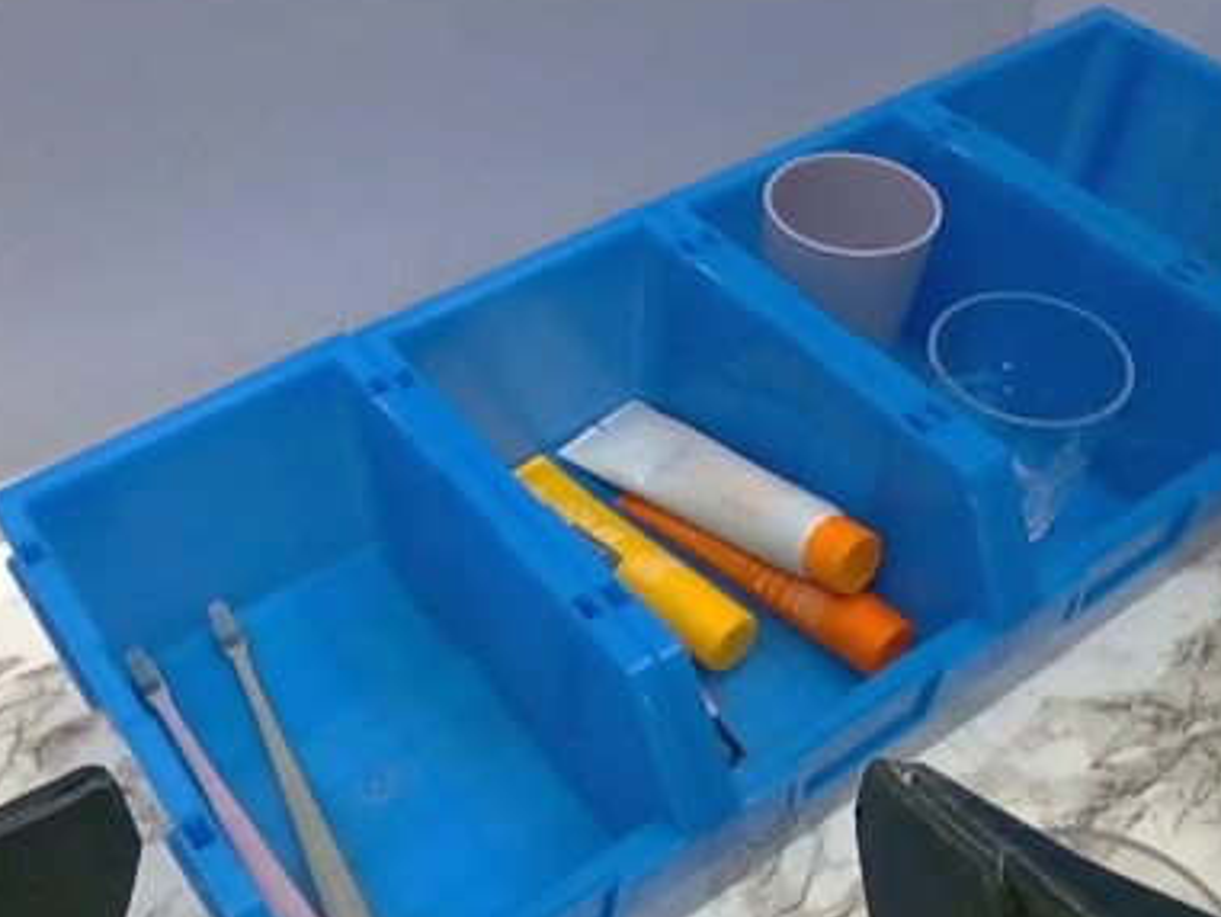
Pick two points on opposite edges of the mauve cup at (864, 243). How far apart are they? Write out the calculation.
Physical size: about 7.8 cm
Edge pixels: (762, 203), (920, 266)
Apparent size = sqrt((920 - 762)^2 + (266 - 203)^2) = 170 px
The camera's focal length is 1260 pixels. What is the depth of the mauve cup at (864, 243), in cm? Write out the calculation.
Distance = focal length * physical size / apparent size = 1260 * 7.8 / 170 = 57.8 cm
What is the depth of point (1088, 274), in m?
0.547
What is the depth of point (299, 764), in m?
0.504
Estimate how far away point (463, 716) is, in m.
0.517
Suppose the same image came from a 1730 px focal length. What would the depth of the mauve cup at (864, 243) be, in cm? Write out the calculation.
Distance = focal length * physical size / apparent size = 1730 * 7.8 / 170 = 79.4 cm
